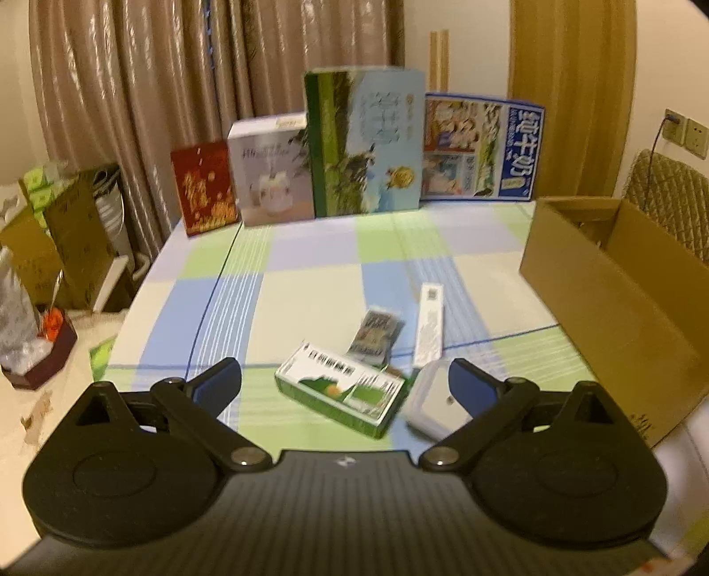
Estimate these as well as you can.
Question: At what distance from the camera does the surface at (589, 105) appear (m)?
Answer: 0.621 metres

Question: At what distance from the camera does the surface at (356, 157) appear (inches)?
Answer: 21.6 inches

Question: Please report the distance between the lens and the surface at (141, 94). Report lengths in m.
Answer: 1.075 metres

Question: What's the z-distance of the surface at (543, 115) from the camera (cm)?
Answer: 54.0 centimetres

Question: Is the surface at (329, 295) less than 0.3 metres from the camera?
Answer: no

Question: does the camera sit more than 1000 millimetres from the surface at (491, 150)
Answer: no

